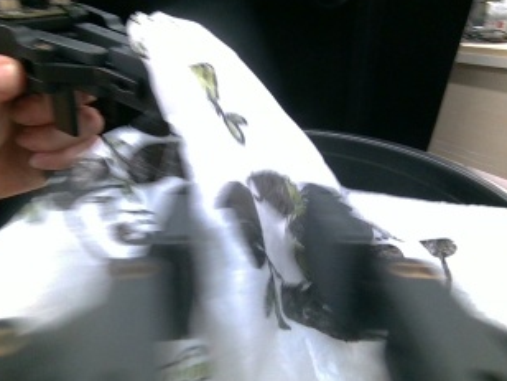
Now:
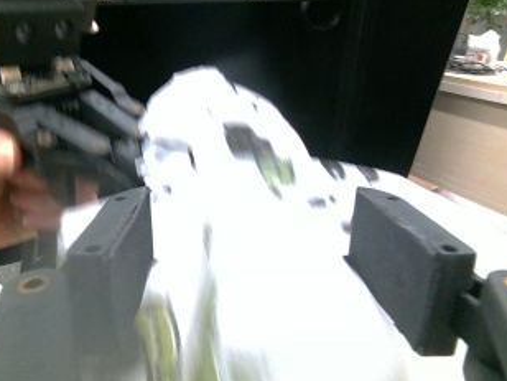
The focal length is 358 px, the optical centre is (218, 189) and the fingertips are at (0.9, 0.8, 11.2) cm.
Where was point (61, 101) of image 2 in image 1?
[57, 32]
